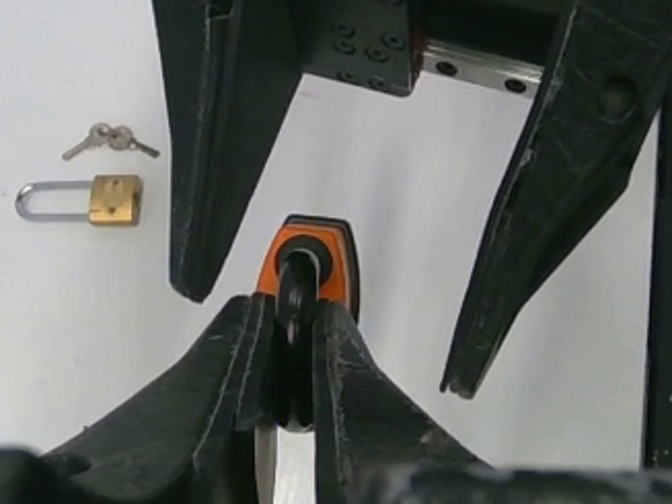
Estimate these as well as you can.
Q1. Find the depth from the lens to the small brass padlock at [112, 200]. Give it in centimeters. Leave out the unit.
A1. 46.4

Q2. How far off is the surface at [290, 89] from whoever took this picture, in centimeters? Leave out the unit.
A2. 23.6

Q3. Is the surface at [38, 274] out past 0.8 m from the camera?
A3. No

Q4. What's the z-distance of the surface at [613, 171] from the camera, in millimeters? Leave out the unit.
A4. 175

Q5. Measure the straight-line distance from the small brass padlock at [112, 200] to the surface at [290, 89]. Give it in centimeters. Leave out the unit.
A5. 25.7

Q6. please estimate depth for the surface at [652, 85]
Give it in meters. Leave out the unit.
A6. 0.159

